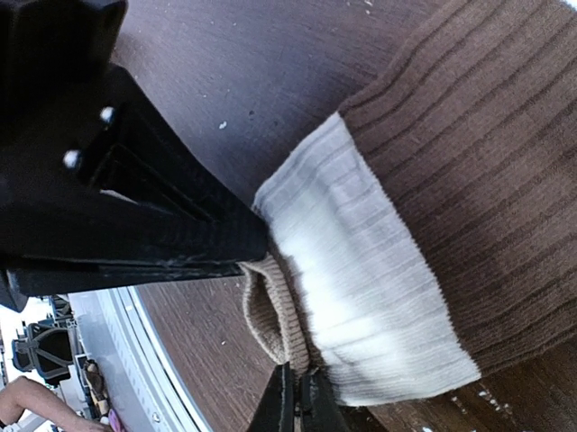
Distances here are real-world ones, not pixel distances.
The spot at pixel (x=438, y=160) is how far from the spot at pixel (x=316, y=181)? ~3.6 centimeters
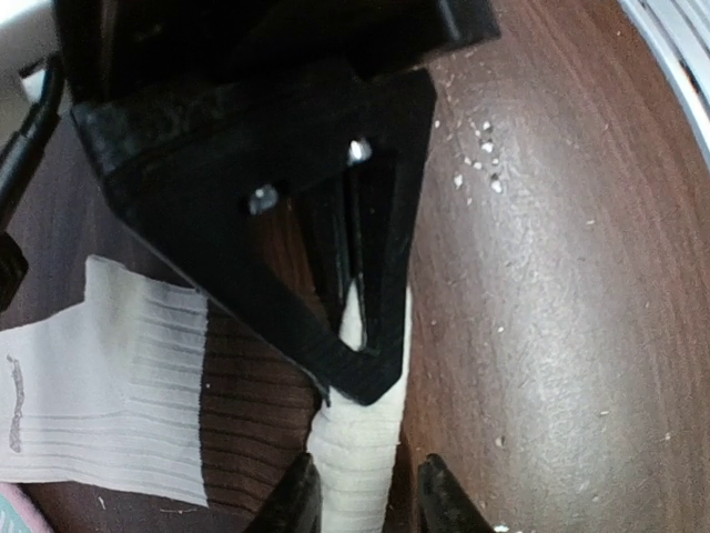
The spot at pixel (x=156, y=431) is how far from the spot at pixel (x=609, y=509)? ~16.5 centimeters
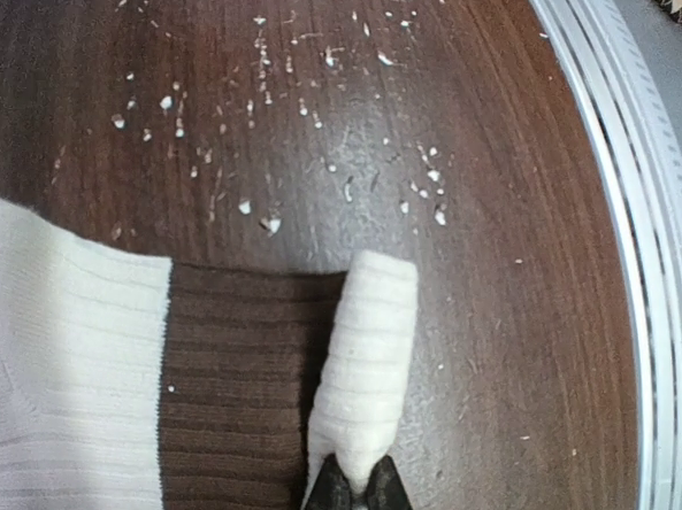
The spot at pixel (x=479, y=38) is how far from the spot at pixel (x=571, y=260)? ~10.5 centimeters
